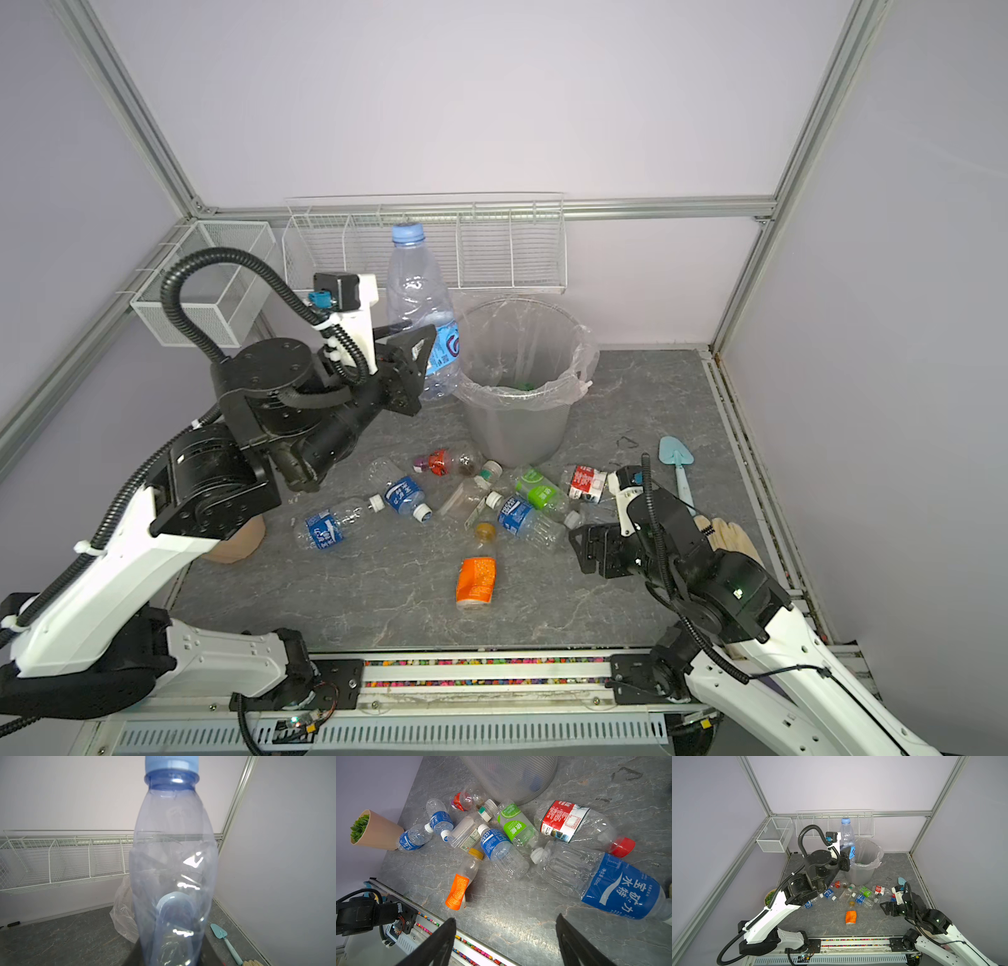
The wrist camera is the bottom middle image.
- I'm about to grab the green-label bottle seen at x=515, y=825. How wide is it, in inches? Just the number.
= 2.1
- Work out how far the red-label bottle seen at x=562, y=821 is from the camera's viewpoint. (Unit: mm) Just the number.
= 225
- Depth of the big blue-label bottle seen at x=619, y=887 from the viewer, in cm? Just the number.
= 17.6
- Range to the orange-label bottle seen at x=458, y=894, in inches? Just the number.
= 10.9
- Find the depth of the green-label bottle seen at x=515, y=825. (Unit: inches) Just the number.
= 10.2
